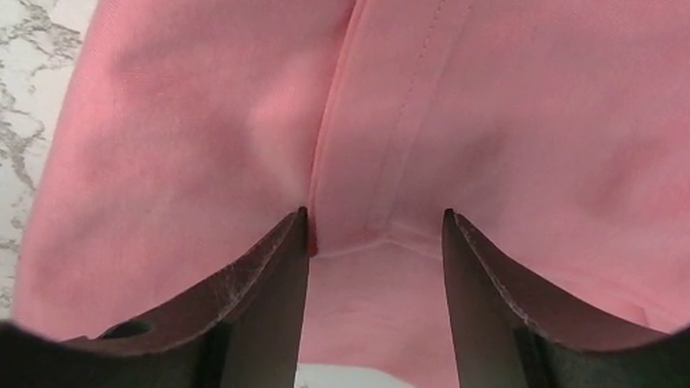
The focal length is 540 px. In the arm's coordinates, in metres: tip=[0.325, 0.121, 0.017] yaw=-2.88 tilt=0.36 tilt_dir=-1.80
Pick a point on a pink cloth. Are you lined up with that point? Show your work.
Pink cloth: at (522, 29)
Spot straight below the gripper: (370, 218)
Error right in the picture ≈ 0.036 m
Error up in the picture ≈ 0.053 m
Picture right, in the arm's axes = (cos(yaw), sin(yaw)) = (cos(-2.88), sin(-2.88)) = (-0.966, -0.259)
Picture up, in the arm's axes = (-sin(yaw), cos(yaw)) = (0.259, -0.966)
Move = error right × picture right + error up × picture up = 0.036 × (-0.966, -0.259) + 0.053 × (0.259, -0.966) = (-0.021, -0.061) m
Target = tip + move = (0.325, 0.121) + (-0.021, -0.061) = (0.304, 0.060) m
Distance to move = √((-0.021)² + (-0.061)²) = 0.065 m
Lined up (within 0.02 m)? 0.065 ≥ 0.02, so no
